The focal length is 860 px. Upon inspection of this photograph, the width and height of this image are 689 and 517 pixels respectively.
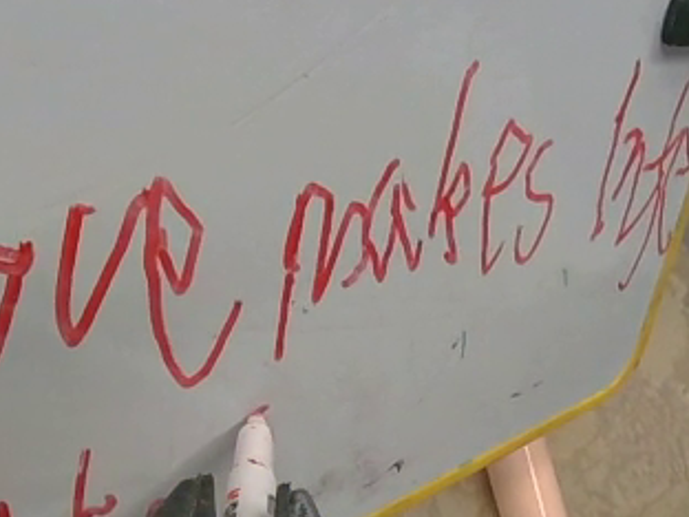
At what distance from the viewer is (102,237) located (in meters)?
0.15

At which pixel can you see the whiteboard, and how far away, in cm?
(235, 27), 15.4 cm

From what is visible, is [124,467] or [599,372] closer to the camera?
[124,467]

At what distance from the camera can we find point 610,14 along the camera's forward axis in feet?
0.75

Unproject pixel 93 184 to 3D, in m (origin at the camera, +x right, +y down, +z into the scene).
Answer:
(-0.042, -0.012, 0.145)

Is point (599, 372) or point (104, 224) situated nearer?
point (104, 224)

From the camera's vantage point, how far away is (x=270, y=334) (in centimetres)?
18.6

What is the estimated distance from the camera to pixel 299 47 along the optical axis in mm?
164

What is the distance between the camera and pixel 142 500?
177 mm

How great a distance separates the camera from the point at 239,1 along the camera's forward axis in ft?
0.50

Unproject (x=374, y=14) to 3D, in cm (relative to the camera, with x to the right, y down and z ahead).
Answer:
(0.5, -4.6, 17.3)

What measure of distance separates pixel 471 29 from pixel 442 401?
102 millimetres

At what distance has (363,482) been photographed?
0.23m

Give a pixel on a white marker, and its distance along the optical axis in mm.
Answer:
(248, 451), 167 mm

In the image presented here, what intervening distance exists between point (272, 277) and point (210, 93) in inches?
1.67

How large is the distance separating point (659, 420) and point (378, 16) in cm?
44.8

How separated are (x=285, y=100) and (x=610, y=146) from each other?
0.12 metres

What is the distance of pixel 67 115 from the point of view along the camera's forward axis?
0.14m

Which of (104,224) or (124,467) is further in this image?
(124,467)
